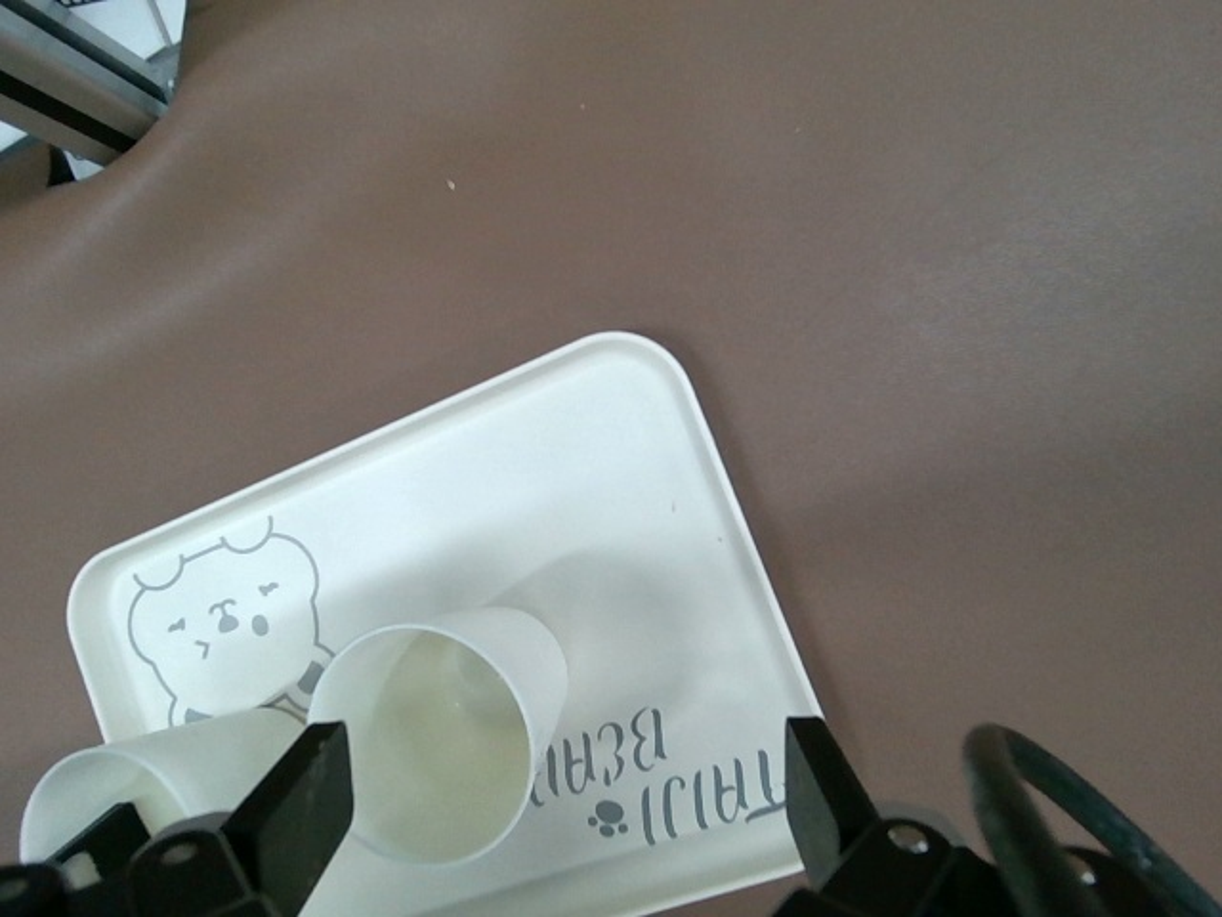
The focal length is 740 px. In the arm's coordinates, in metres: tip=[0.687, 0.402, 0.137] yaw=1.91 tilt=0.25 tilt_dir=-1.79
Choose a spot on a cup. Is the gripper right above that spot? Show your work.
Cup: at (447, 702)
Where the gripper would land: (660, 614)
Error right in the image ≈ -0.087 m
Error up in the image ≈ -0.035 m
Image right, in the arm's axes = (cos(yaw), sin(yaw)) = (cos(1.91), sin(1.91)) = (-0.333, 0.943)
Image up, in the arm's axes = (-sin(yaw), cos(yaw)) = (-0.943, -0.333)
Move = error right * image right + error up * image up = -0.087 * (-0.333, 0.943) + (-0.035) * (-0.943, -0.333) = (0.062, -0.070) m
Target = tip + move = (0.687, 0.402) + (0.062, -0.070) = (0.749, 0.332) m
Distance to move = sqrt(0.062^2 + (-0.070)^2) = 0.094 m
Lined up (within 0.02 m)? 0.094 >= 0.02, so no
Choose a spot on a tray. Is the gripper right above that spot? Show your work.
Tray: at (562, 491)
Where the gripper would land: (660, 614)
Error right in the image ≈ -0.040 m
Error up in the image ≈ 0.050 m
Image right, in the arm's axes = (cos(yaw), sin(yaw)) = (cos(1.91), sin(1.91)) = (-0.333, 0.943)
Image up, in the arm's axes = (-sin(yaw), cos(yaw)) = (-0.943, -0.333)
Move = error right * image right + error up * image up = -0.040 * (-0.333, 0.943) + 0.050 * (-0.943, -0.333) = (-0.034, -0.054) m
Target = tip + move = (0.687, 0.402) + (-0.034, -0.054) = (0.653, 0.348) m
Distance to move = sqrt((-0.034)^2 + (-0.054)^2) = 0.064 m
Lined up (within 0.02 m)? 0.064 >= 0.02, so no
